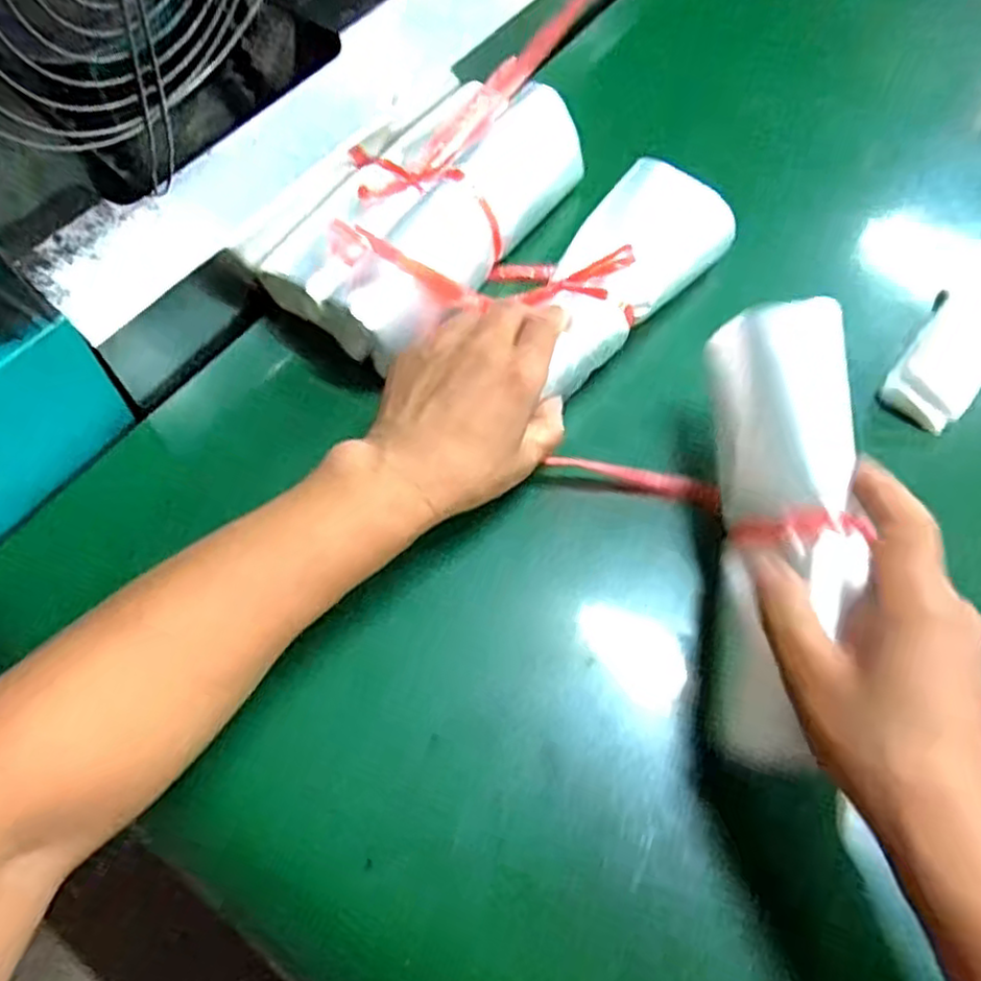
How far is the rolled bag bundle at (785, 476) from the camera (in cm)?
31.9
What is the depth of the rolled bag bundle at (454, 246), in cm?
43.0
